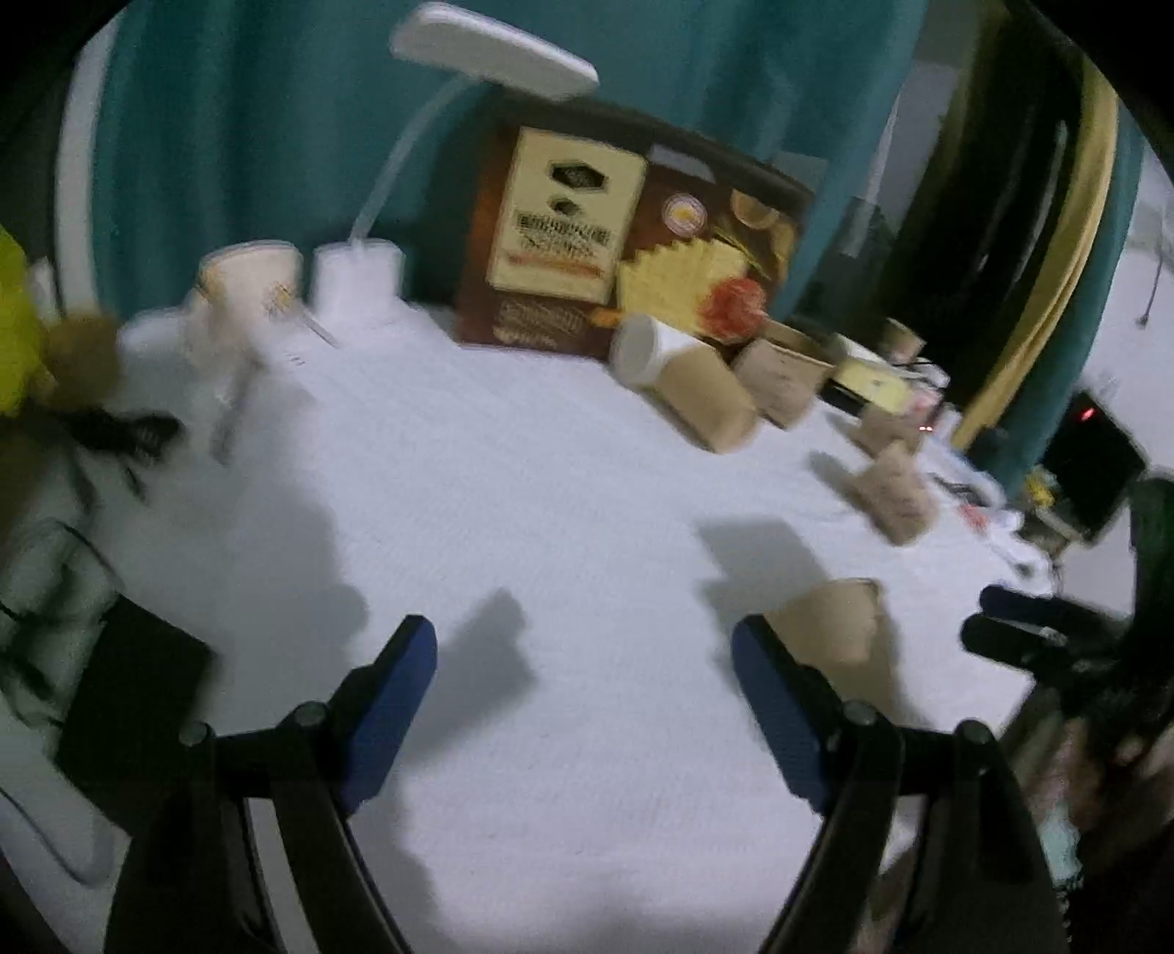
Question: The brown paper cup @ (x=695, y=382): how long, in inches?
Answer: My estimate is 3.8 inches.

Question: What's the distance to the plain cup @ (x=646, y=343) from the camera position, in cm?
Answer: The plain cup @ (x=646, y=343) sits about 39.3 centimeters away.

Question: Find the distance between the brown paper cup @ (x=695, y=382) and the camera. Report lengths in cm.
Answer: Depth: 37.0 centimeters.

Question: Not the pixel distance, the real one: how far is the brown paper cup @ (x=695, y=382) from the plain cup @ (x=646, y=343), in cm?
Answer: I get 6.3 centimeters.

